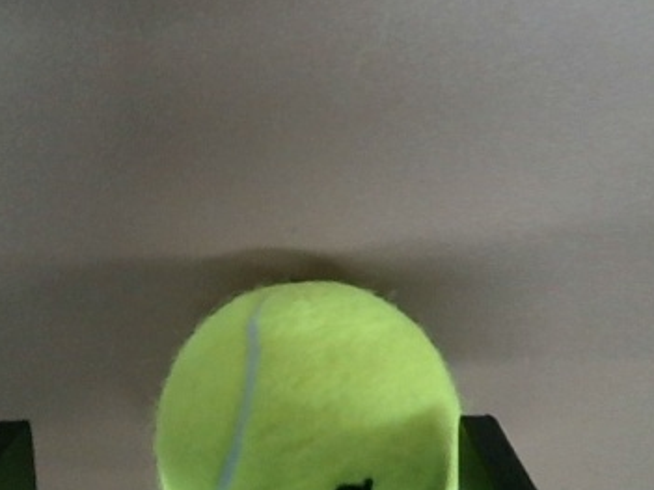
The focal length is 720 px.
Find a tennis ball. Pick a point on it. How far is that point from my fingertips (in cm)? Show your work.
Where the fingertips would meet: at (247, 433), depth ≈ 16.4 cm
Tennis ball: at (304, 438), depth ≈ 13.0 cm
Ahead = object depth - fingertip depth = 13.0 - 16.4 = -3.4 cm
Right of the fingertips ≈ 1.2 cm
Down from the fingertips ≈ -1.1 cm
Total distance = √(ahead² + right² + down²) = √((-3.4)² + 1.2² + (-1.1)²) = 3.8 cm
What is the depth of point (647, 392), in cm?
19.2
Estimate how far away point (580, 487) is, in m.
0.203
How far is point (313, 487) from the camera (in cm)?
12.8
